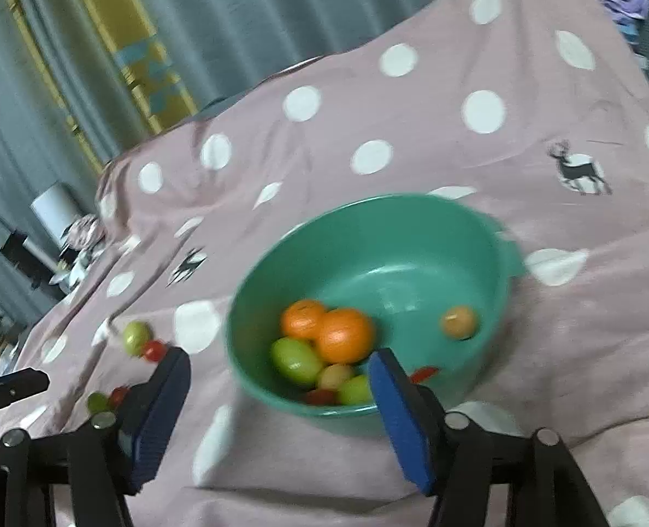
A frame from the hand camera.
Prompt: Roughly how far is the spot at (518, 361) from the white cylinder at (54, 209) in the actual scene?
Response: ~1.481 m

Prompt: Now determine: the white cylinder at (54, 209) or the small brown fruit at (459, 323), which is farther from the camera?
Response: The white cylinder

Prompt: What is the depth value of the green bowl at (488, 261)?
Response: ~0.216 m

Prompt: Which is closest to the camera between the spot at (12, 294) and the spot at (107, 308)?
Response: The spot at (107, 308)

